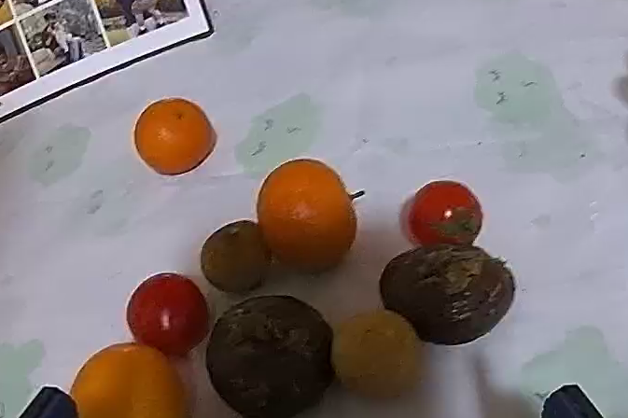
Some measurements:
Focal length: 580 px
Considering only the small orange at (173, 132) and the orange fruit at (126, 389), is the orange fruit at (126, 389) in the foreground or the background?
the foreground

With a depth crop keeping only points farther than some threshold, which of the small orange at (173, 132) or the yellow-green fruit at (375, 347) could be kept while the other is removed?
the small orange

In standard image coordinates, where y grows downward, which of the small orange at (173, 132) or the yellow-green fruit at (375, 347) has the smaller y value?
the small orange

In pixel coordinates where y counts downward from the top row, which of the orange fruit at (126, 389) or the small orange at (173, 132) has the larger y value?
the orange fruit

If the small orange at (173, 132) were pushed sideways toward the image's nearest edge, would it go left or right?
left

If this photo were printed on thin paper, held up to a light and viewed from the back, on which side would the small orange at (173, 132) be: left or right?
right

